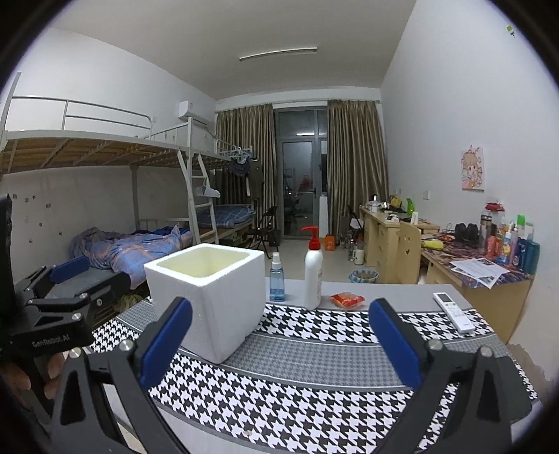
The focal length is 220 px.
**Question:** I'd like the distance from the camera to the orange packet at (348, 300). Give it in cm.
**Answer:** 48.5 cm

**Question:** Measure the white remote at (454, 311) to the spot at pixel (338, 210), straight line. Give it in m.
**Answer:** 3.539 m

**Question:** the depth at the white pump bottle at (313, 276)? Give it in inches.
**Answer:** 18.7 in

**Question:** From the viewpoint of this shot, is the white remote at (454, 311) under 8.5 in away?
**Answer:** no

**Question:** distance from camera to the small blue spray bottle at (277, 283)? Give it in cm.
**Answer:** 53.6 cm

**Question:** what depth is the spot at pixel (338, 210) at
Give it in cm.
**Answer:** 378.5 cm

